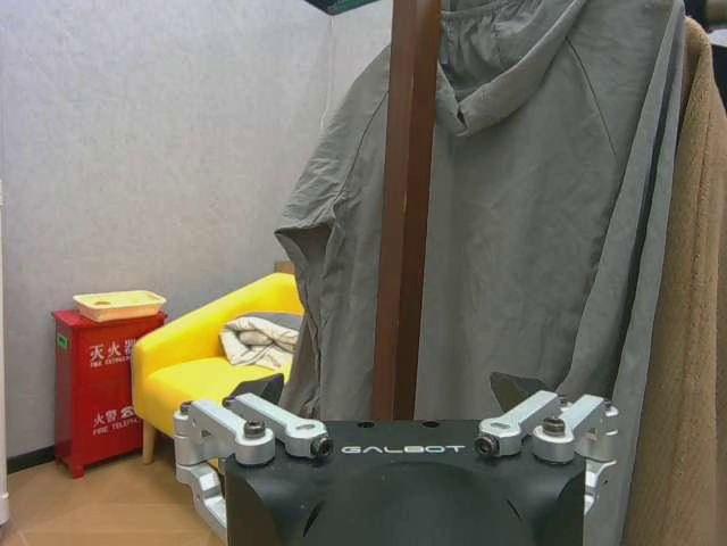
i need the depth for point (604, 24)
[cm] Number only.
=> 40
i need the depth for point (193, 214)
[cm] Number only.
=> 208
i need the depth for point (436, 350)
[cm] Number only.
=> 54
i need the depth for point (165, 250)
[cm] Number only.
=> 200
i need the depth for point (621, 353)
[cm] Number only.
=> 37
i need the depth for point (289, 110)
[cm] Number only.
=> 243
